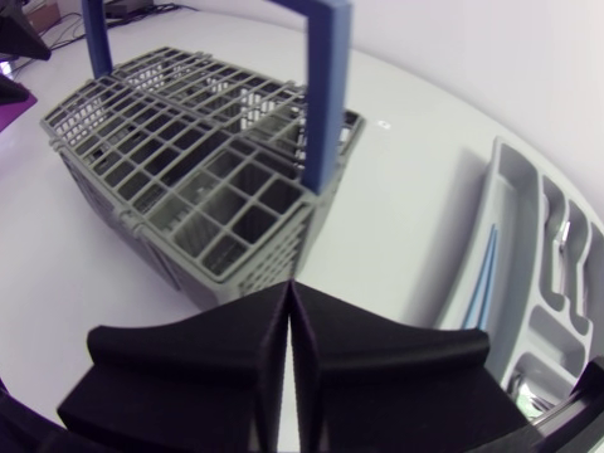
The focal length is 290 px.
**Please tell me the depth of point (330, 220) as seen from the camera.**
About 27.8 cm

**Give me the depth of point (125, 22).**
About 58.1 cm

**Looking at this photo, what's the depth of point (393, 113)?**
About 41.1 cm

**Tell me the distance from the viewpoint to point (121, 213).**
About 11.7 cm

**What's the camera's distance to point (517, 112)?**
About 45.6 cm

